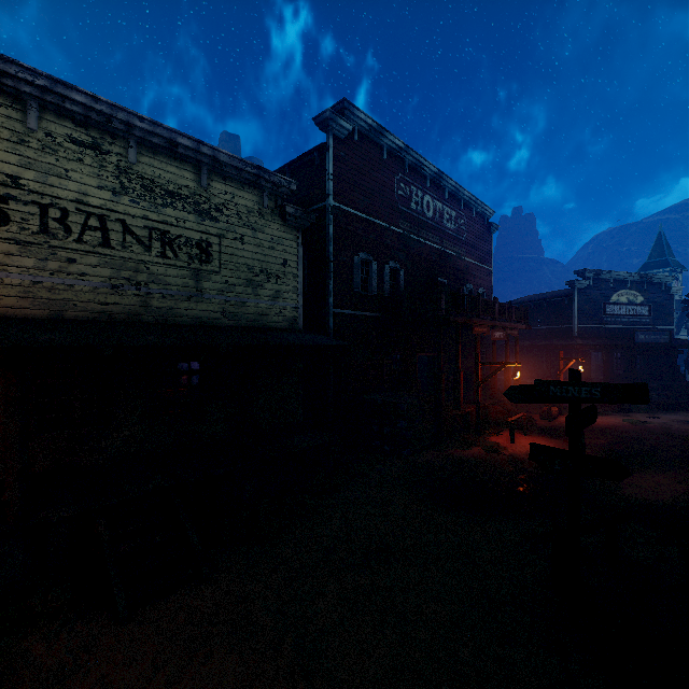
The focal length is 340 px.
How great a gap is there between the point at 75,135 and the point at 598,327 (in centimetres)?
2933

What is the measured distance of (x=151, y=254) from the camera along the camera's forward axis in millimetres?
8250

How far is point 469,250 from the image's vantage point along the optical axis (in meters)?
21.6

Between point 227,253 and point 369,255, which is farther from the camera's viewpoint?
point 369,255

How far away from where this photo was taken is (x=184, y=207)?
8820 mm

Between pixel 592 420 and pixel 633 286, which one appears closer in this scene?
pixel 592 420

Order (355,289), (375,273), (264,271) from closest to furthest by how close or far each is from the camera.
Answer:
(264,271) < (355,289) < (375,273)

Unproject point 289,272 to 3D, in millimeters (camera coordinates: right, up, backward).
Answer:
(-1808, 2335, -11234)

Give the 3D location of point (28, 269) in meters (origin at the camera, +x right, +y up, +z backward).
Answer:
(-6.13, 1.45, -6.68)

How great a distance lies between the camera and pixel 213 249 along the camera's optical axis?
9375 millimetres

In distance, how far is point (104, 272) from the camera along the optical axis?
299 inches

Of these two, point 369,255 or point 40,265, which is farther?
point 369,255

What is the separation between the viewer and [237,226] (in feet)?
32.5

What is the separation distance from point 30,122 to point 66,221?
183 centimetres

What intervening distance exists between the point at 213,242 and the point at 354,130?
26.7 ft

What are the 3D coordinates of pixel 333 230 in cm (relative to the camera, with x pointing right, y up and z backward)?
(-42, 423, -1284)

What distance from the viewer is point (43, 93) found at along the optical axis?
668 cm

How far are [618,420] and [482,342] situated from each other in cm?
835

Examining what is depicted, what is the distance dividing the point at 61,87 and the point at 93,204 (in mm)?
2141

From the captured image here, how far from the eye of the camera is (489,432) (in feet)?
46.2

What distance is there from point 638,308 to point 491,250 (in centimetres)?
1225

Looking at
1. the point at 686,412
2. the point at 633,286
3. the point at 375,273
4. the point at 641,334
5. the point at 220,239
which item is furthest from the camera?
the point at 633,286

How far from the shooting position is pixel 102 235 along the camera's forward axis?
7.55 m
